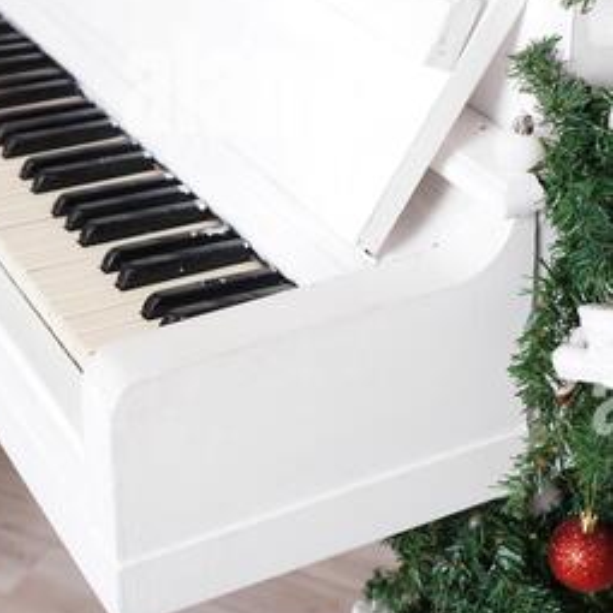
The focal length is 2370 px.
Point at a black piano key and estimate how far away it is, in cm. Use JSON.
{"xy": [210, 296], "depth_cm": 136.4}
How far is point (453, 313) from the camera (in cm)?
129.9
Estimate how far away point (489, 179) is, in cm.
128.1
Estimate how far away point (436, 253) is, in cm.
131.4
